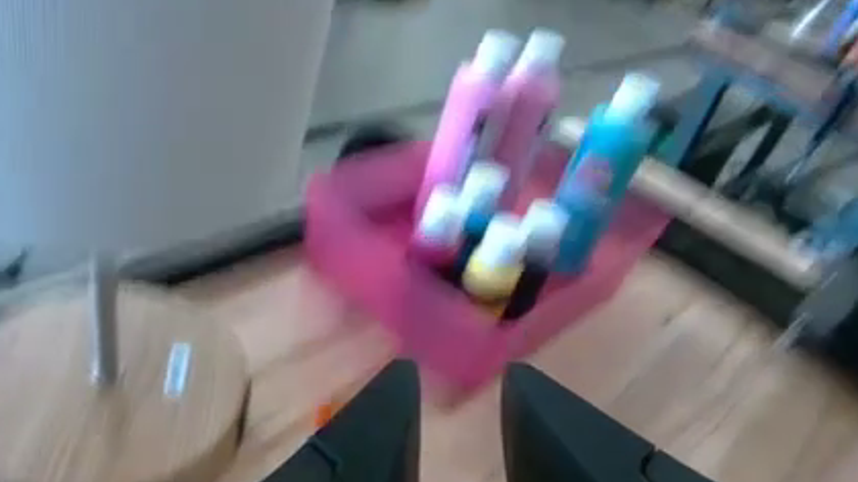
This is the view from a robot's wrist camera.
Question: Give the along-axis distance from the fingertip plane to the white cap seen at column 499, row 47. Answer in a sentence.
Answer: In the gripper's forward direction, the gap from the tips to the white cap seen at column 499, row 47 measures 41.7 cm.

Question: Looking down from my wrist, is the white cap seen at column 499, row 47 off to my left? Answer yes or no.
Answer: no

